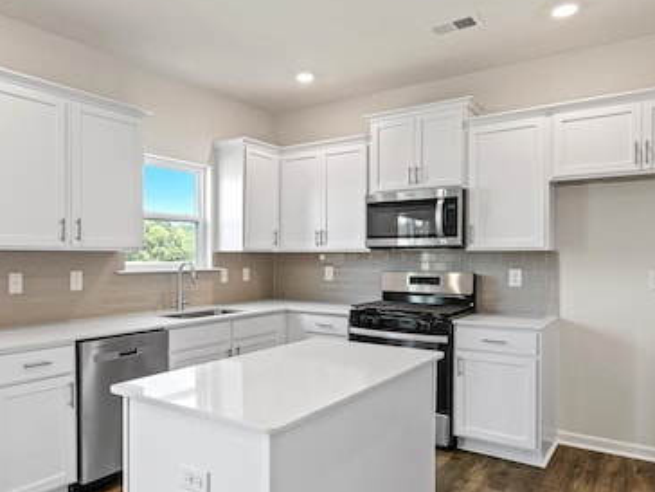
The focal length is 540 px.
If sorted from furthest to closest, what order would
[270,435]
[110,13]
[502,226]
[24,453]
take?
1. [502,226]
2. [110,13]
3. [24,453]
4. [270,435]

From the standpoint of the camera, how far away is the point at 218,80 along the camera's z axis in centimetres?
432

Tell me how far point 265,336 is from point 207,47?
2163mm

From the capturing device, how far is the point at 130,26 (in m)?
3.25

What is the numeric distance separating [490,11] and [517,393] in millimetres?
2314

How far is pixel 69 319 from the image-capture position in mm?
3380

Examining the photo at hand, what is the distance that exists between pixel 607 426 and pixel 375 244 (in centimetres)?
201

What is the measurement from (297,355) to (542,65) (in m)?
2.98

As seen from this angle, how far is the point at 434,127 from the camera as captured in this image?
409cm

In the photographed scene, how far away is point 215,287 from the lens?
4.60 m

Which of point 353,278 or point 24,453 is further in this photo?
point 353,278

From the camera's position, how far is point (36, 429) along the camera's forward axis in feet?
8.50

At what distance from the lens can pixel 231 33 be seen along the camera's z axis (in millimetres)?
3444

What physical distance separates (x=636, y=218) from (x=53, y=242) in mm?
3659

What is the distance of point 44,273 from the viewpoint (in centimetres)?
323

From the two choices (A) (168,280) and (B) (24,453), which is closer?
(B) (24,453)

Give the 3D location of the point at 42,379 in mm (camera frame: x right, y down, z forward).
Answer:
(-1458, 681, 2614)

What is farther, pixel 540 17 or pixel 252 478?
pixel 540 17

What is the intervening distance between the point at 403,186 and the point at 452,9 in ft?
4.43

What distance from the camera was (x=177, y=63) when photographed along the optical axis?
3.92 m

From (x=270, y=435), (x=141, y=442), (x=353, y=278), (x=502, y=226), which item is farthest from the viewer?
(x=353, y=278)

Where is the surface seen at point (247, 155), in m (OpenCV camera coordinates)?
(-0.69, -0.76, 4.56)

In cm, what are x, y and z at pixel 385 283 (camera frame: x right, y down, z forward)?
(48, 32, 465)
